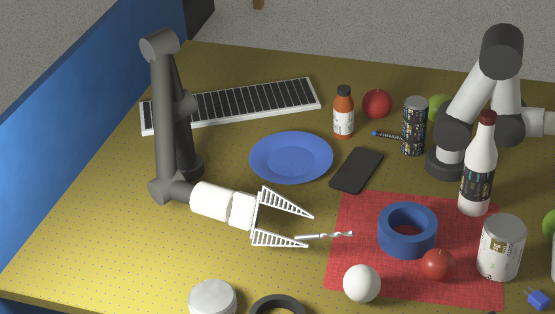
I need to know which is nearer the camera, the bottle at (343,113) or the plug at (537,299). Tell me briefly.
The plug, it seems.

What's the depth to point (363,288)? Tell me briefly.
Somewhere near 1.21 metres.

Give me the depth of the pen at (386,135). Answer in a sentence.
It's 1.61 metres away.

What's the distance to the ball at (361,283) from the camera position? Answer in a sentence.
I'd estimate 1.21 metres.

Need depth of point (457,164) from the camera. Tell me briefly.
Estimated at 1.48 metres.

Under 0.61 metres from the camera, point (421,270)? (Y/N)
N

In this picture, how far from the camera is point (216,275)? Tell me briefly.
Around 1.32 metres.

